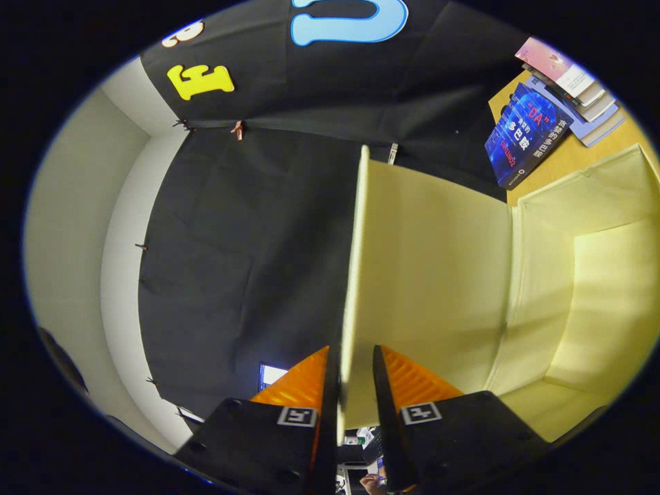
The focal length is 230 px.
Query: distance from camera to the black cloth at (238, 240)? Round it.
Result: Approximately 0.87 m
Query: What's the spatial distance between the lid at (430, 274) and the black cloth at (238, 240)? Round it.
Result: Approximately 0.84 m
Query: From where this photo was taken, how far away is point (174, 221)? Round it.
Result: Approximately 0.89 m
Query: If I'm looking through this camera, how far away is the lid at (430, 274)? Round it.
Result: Approximately 0.17 m
